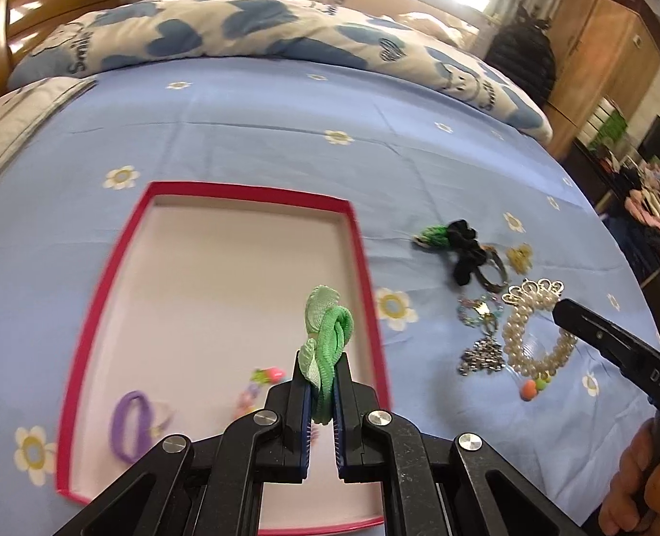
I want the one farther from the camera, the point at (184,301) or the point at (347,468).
the point at (184,301)
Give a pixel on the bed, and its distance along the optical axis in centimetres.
(510,166), 62 centimeters
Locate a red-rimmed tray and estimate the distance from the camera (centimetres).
(363,278), 25 centimeters
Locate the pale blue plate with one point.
not in this picture
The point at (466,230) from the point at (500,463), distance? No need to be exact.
about 31 centimeters
